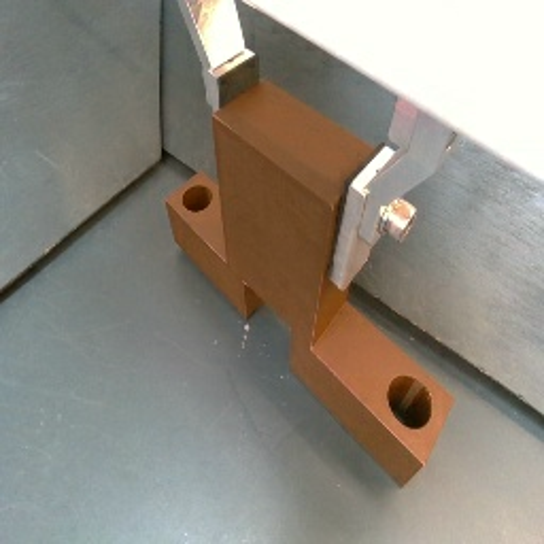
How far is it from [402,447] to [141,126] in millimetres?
255

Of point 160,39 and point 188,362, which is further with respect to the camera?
point 160,39

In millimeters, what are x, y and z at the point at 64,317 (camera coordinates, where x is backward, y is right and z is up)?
(-211, -128, -21)

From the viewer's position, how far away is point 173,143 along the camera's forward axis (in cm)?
28.2

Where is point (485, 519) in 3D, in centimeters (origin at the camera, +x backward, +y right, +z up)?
(-15.2, 10.2, -8.5)

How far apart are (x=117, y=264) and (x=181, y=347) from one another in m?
0.07

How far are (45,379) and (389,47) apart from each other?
0.21 metres

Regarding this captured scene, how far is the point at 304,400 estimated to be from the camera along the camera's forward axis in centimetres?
18.2

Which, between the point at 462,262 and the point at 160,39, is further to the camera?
the point at 160,39

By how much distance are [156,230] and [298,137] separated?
0.15 metres

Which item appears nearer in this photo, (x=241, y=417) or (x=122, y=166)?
(x=241, y=417)

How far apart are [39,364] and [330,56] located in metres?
0.23

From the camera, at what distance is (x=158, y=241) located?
244 millimetres

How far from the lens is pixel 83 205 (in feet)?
0.80

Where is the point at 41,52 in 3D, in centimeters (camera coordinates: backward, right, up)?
(-23.3, -15.8, 11.8)

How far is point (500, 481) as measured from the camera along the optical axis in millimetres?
160

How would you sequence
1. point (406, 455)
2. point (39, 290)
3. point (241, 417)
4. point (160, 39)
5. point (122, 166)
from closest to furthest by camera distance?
1. point (406, 455)
2. point (241, 417)
3. point (39, 290)
4. point (122, 166)
5. point (160, 39)

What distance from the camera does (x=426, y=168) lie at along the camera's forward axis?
0.10 metres

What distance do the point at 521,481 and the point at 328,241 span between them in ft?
0.45

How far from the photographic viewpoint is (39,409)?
0.591ft

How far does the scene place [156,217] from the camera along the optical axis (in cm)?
25.6

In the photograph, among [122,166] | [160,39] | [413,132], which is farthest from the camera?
[160,39]

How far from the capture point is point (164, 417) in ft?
0.58
